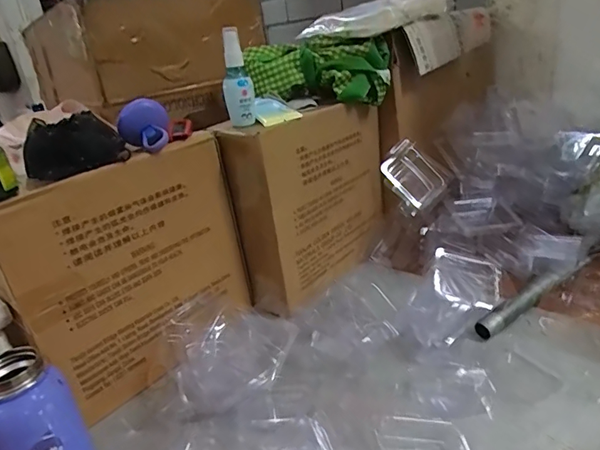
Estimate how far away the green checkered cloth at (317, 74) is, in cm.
69.0
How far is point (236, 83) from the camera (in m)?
0.574
